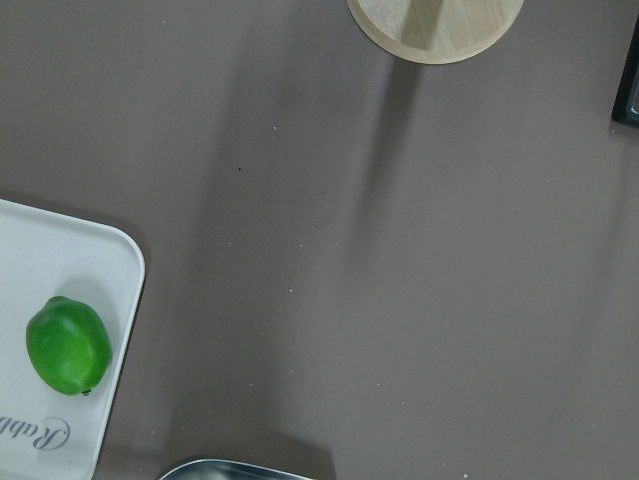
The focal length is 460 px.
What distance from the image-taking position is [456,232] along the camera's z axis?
37.4 cm

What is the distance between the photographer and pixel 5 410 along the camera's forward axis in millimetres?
367

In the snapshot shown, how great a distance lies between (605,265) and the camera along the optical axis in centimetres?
37.4

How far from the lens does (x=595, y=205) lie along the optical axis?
37.5 cm

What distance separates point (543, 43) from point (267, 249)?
0.282 metres

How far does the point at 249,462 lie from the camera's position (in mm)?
370

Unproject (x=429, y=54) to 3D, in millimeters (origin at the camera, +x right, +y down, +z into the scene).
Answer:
(88, -148, 370)

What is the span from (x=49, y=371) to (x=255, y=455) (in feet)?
0.545

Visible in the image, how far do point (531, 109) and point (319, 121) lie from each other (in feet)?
0.570

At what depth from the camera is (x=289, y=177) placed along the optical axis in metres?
0.374

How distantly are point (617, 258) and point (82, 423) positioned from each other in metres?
0.451

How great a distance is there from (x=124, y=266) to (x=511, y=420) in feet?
1.098

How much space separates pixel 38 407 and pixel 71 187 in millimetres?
178

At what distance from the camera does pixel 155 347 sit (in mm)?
371

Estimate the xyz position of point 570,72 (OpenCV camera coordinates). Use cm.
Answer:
(20.5, -13.6, 37.7)

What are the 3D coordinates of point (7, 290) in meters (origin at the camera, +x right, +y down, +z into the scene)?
(-0.251, 0.042, 0.369)

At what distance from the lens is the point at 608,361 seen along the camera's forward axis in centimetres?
37.3

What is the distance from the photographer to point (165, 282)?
37.2 centimetres
